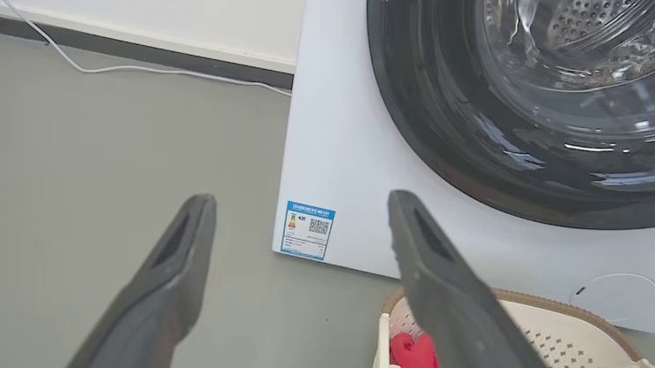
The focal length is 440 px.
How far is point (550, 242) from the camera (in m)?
0.545
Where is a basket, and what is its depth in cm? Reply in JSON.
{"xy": [598, 367], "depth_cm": 47.6}
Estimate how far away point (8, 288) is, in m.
0.583
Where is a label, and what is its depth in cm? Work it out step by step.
Pixel: (307, 226)
Edge pixels: (282, 226), (329, 236)
Apparent size = √((329 − 282)² + (236 − 226)²) = 48 px
Real size ≈ 6.8 cm
Depth = focal length × real size / apparent size = 440 × 6.8 / 48 = 62.3 cm
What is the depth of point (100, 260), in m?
0.638
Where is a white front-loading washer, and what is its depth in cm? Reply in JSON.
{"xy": [587, 64], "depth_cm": 43.3}
